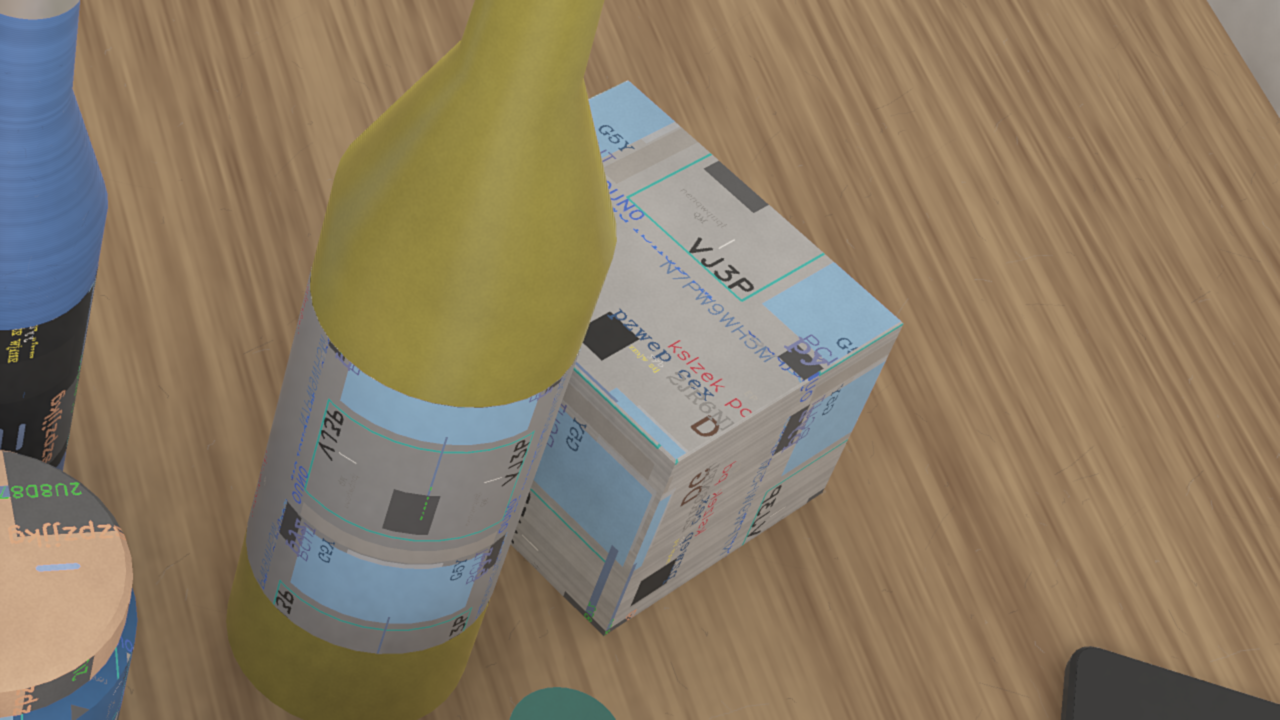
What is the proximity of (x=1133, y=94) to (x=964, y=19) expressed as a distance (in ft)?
0.251

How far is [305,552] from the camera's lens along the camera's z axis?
78.2 cm

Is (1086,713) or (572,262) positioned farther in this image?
(1086,713)

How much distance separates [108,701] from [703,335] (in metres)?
0.237

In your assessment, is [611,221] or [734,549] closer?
[611,221]

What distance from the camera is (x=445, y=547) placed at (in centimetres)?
77.2

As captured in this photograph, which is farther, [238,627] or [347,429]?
[238,627]

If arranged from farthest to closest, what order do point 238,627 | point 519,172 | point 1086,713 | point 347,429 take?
point 1086,713
point 238,627
point 347,429
point 519,172

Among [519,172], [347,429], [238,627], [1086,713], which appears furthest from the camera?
[1086,713]

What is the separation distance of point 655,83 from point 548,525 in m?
0.254

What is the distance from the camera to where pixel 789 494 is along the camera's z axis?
921mm

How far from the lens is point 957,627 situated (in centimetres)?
92.3

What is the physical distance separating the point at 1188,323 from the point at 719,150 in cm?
19.1

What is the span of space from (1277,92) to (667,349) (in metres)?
0.550

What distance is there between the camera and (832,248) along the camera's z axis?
1.034 m

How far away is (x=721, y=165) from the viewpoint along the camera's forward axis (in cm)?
91.4

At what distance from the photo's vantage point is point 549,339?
0.719m

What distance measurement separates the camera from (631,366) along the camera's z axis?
0.841m

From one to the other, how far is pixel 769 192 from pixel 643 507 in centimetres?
23.8

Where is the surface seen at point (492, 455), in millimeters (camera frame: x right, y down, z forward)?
(-40, 26, 747)

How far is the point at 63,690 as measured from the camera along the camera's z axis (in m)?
0.686

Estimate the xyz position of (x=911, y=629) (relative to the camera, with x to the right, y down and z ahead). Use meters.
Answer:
(0.090, 0.089, 0.917)

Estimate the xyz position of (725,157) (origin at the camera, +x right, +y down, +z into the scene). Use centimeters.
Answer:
(3.3, -7.7, 105.3)
